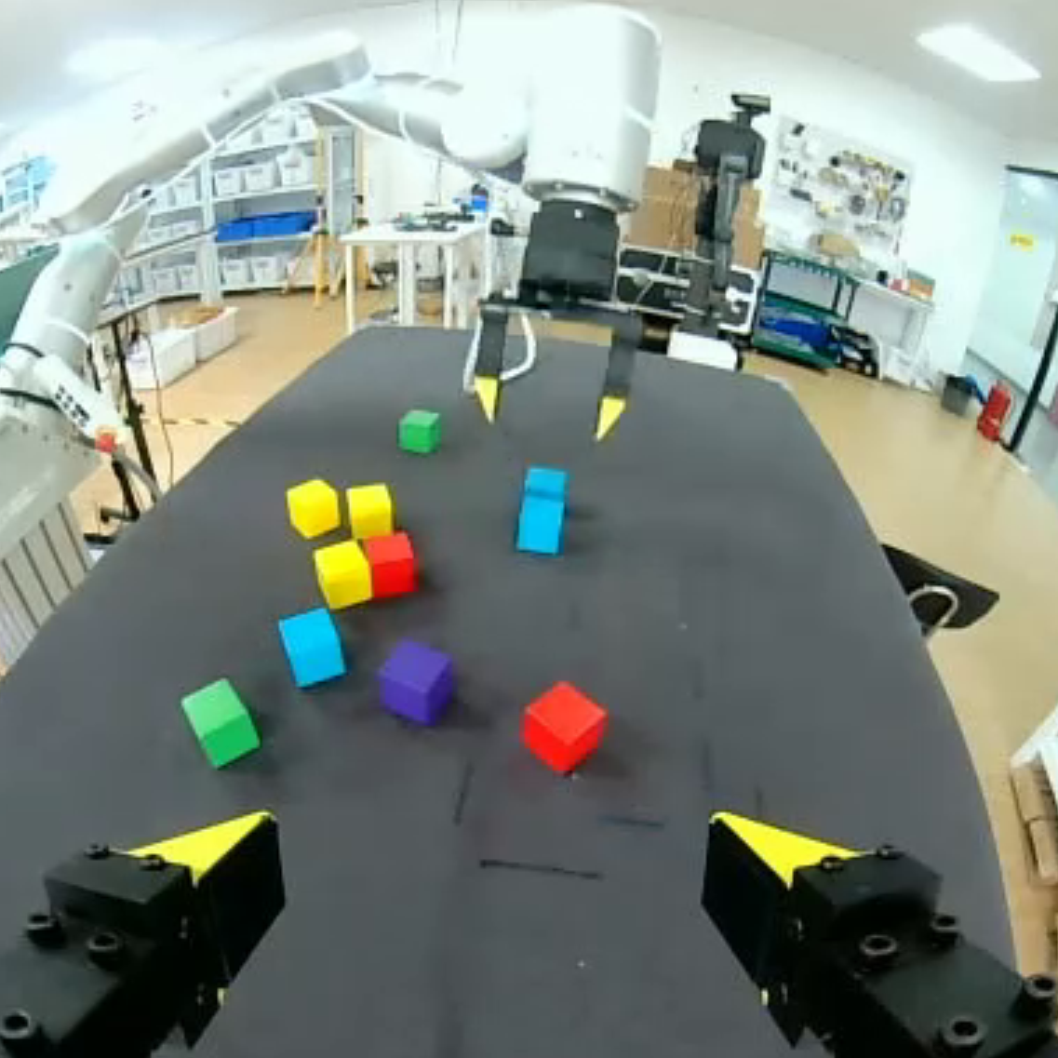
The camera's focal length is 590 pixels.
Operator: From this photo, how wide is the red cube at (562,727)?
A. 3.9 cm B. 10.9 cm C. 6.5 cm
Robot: A
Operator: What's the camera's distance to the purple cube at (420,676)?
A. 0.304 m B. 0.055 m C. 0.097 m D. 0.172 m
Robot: A
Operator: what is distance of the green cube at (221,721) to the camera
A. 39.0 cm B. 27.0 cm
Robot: B
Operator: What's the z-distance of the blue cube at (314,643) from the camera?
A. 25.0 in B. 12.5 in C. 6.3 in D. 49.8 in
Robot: B
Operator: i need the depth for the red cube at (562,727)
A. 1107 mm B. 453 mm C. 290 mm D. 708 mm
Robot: C
